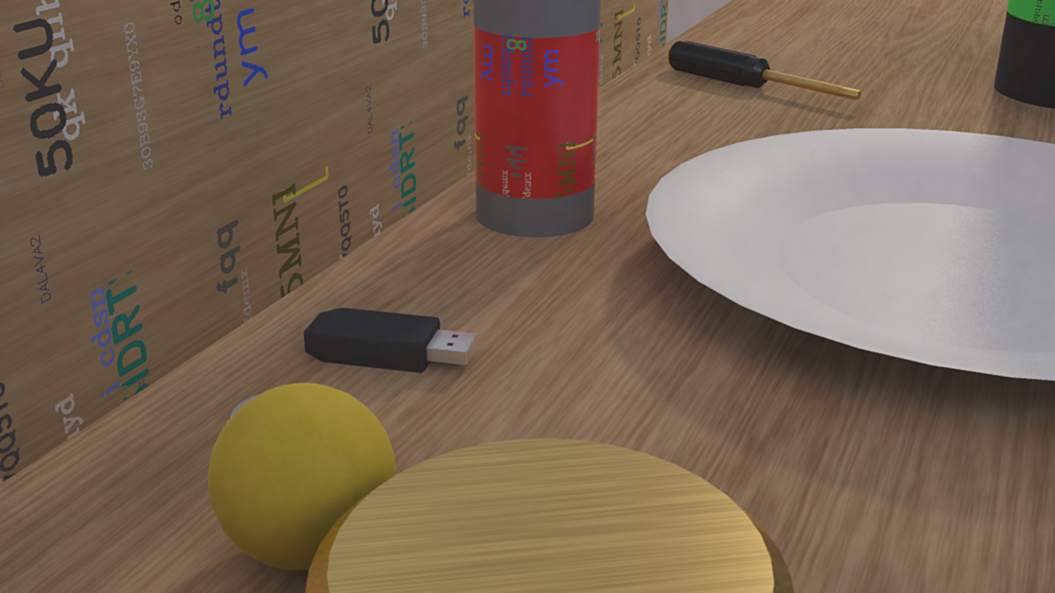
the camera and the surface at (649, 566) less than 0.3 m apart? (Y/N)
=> Y
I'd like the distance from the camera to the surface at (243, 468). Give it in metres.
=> about 0.239 m
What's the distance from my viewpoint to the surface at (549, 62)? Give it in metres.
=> about 0.406 m
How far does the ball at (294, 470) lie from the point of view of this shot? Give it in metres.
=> about 0.237 m
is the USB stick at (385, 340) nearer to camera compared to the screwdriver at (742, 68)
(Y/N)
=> Y
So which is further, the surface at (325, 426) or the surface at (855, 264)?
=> the surface at (855, 264)
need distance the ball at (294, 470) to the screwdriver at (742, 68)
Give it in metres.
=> about 0.439 m
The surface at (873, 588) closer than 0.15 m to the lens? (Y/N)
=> N
